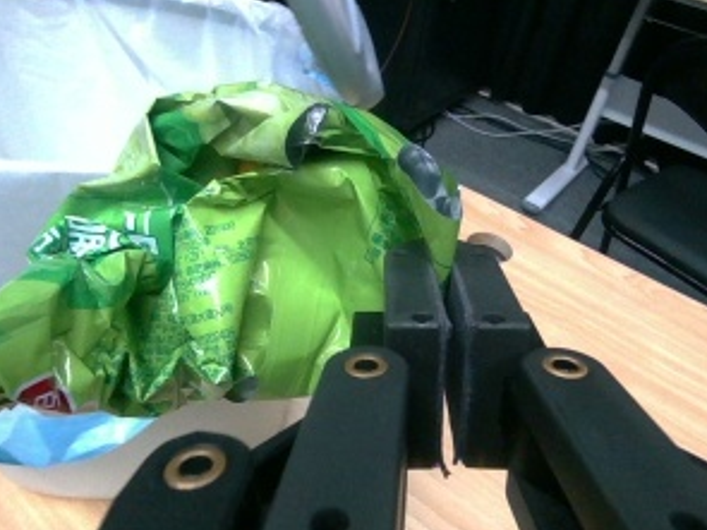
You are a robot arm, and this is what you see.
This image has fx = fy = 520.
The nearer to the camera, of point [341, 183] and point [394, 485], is point [394, 485].
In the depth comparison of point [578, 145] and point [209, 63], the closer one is point [209, 63].
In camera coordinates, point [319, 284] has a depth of 0.109 m.
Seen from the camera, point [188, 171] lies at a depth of 0.119 m.
